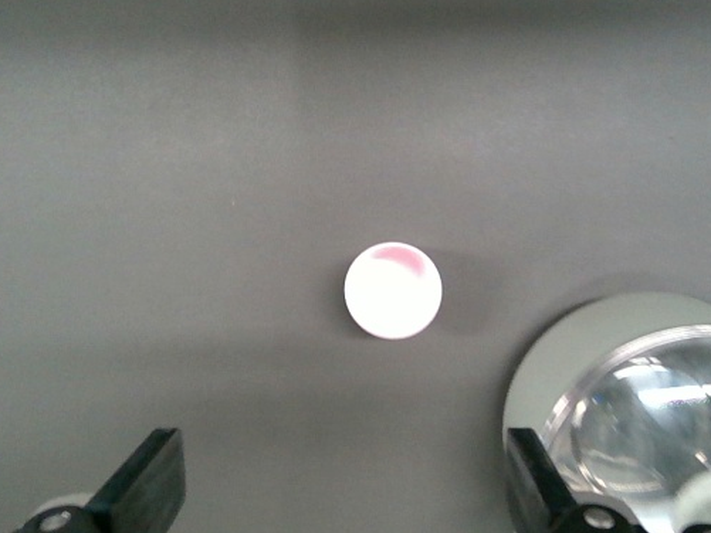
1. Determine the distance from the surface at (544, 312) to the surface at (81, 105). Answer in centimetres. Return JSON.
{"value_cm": 47.7}
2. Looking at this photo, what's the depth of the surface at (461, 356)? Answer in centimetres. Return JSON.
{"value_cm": 52.0}
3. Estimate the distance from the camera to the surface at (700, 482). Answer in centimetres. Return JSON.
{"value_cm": 35.3}
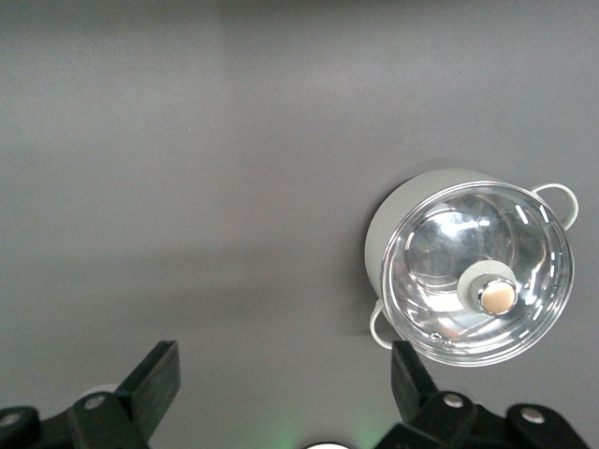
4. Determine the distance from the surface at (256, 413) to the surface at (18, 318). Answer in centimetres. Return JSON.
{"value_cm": 44.6}
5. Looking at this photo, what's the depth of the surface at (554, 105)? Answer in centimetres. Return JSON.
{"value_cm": 52.7}
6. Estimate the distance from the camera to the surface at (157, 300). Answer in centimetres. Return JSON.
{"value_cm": 60.5}
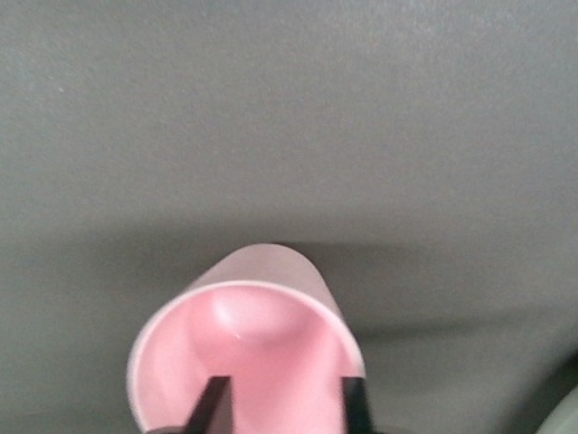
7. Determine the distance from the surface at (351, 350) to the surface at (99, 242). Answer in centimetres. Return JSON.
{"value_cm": 14.0}
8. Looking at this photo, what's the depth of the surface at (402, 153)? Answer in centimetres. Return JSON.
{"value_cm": 22.2}
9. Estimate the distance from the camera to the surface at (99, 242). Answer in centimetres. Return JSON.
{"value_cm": 24.3}
